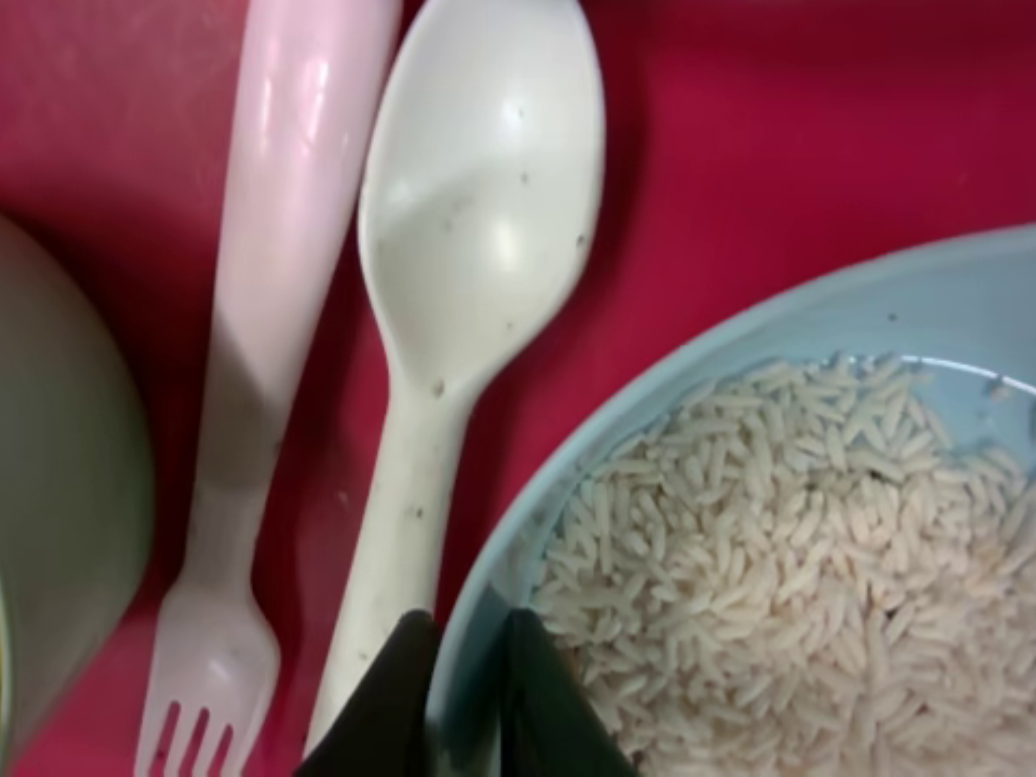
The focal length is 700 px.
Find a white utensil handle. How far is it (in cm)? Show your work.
Position in the image: (393, 575)
Endpoints: (353, 565), (435, 584)
Span in pixels = √((435 - 353)² + (584 - 565)²) = 84 px
Actual span ≈ 1.4 cm
Depth = focal length · actual span / span in pixels = 700 · 1.4 / 84 = 11.7 cm
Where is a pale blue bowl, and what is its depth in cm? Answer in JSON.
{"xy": [1026, 303], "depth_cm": 8.7}
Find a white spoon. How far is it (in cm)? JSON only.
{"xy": [484, 158], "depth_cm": 9.4}
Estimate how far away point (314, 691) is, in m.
0.133
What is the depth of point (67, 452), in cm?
9.8
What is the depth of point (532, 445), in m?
0.112
